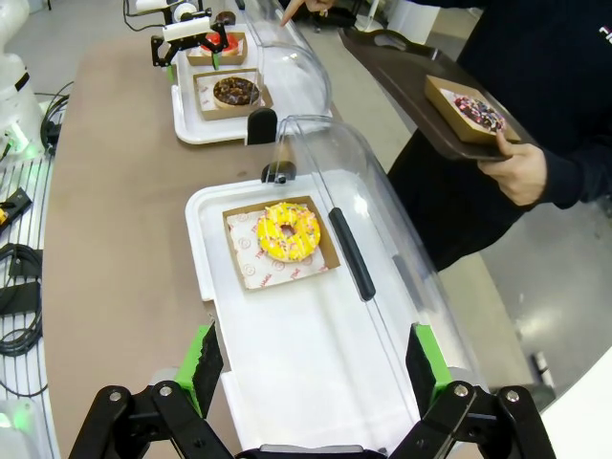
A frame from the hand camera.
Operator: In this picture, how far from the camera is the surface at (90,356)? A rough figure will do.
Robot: around 15 in
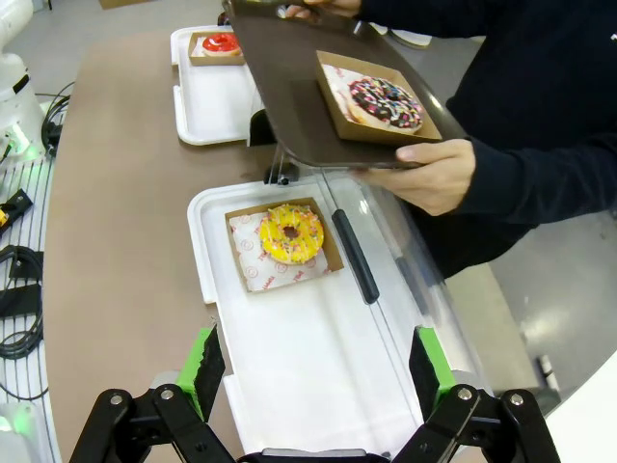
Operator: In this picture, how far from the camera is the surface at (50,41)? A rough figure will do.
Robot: around 78 in
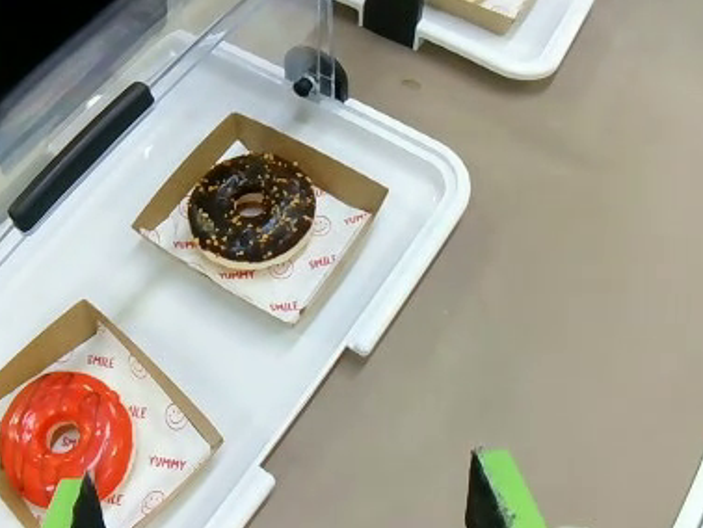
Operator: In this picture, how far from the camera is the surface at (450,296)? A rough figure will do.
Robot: around 19 in
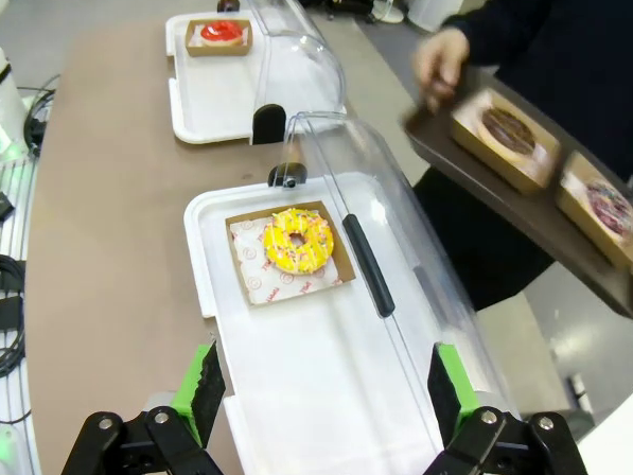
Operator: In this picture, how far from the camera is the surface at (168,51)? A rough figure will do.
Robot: around 27 in
